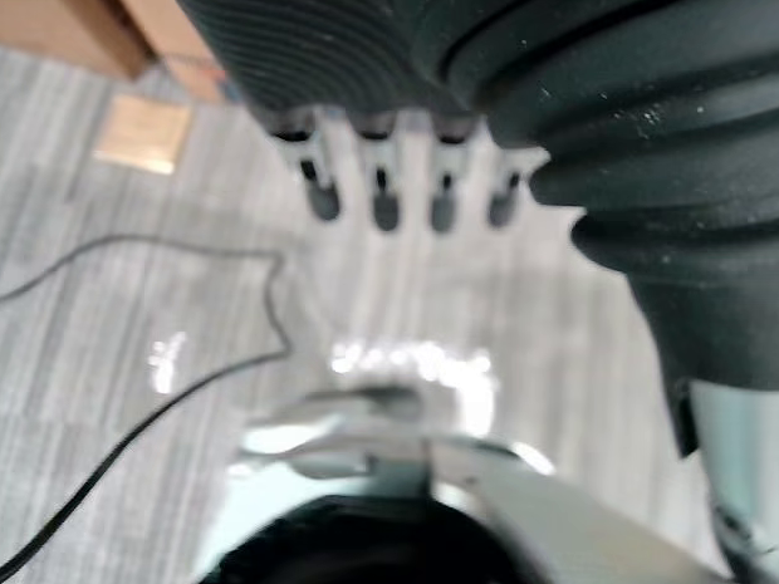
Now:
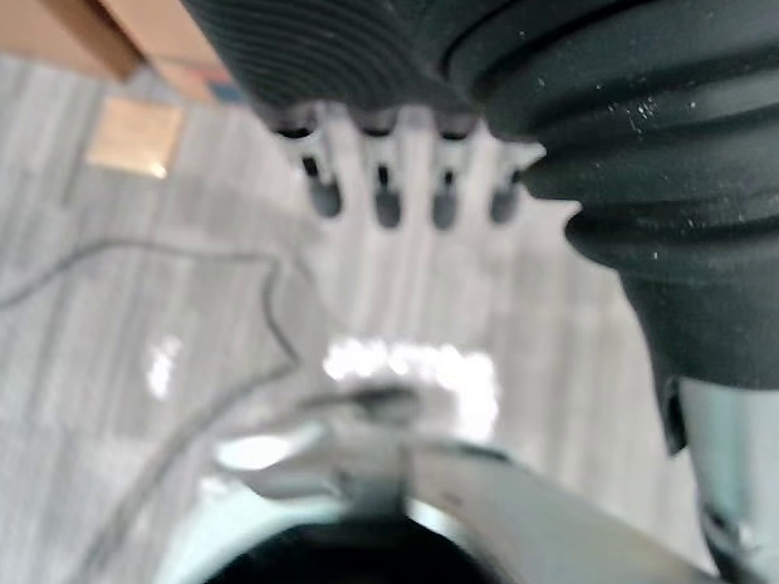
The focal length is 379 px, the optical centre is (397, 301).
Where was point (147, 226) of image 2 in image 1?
[153, 222]
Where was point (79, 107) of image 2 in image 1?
[87, 104]
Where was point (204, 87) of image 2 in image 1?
[213, 86]
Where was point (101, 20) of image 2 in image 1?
[114, 19]
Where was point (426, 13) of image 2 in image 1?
on the gripper
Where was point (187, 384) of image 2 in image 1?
[192, 379]
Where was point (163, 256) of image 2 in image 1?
[169, 252]
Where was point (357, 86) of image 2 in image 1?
on the gripper
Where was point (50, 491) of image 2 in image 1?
[49, 487]
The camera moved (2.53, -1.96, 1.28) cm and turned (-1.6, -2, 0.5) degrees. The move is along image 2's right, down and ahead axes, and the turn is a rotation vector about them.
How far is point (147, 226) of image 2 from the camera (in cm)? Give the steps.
Same point in image 1: (153, 222)
Lens distortion: small
Corrected for the turn = (153, 222) rotated by (1.6, 2, -0.5) degrees = (169, 215)
Disparity in x = 169 - 147 = 22 px
Pixels from centre = 169 - 397 = -228 px
Depth = (focal length * move right - pixels from centre * move ahead) / disparity = (379 * 2.53 - (-228) * 1.28) / 22 = (958.87 - (-291.84)) / 22 = 1250.71 / 22 = 56.9 cm
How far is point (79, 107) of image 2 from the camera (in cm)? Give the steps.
Same point in image 1: (87, 104)
Lens distortion: small
Corrected for the turn = (87, 104) rotated by (1.6, 2, -0.5) degrees = (102, 99)
Disparity in x = 102 - 79 = 23 px
Pixels from centre = 102 - 397 = -295 px
Depth = (focal length * move right - pixels from centre * move ahead) / disparity = (379 * 2.53 - (-295) * 1.28) / 23 = (958.87 - (-377.6)) / 23 = 1336.47 / 23 = 58.1 cm
